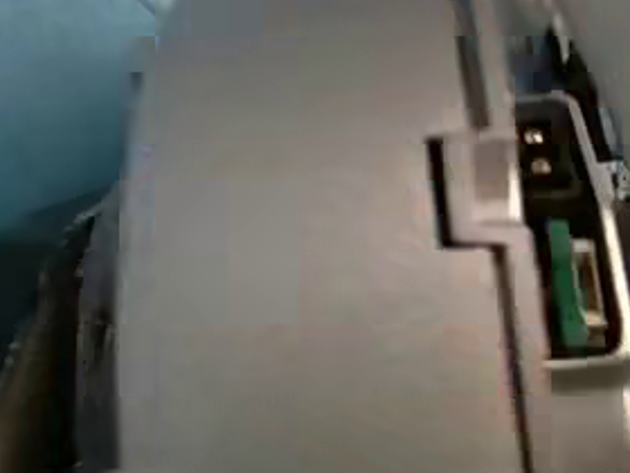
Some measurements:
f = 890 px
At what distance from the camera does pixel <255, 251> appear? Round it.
0.07 metres
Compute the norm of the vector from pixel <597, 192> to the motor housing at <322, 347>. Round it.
0.04 metres
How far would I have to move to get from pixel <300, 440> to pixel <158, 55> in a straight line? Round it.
0.04 metres
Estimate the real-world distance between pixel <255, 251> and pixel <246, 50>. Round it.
0.02 metres
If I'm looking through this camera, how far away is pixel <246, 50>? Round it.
0.08 metres
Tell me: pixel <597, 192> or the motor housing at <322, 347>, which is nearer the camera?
the motor housing at <322, 347>
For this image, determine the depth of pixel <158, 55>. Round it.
0.08 metres
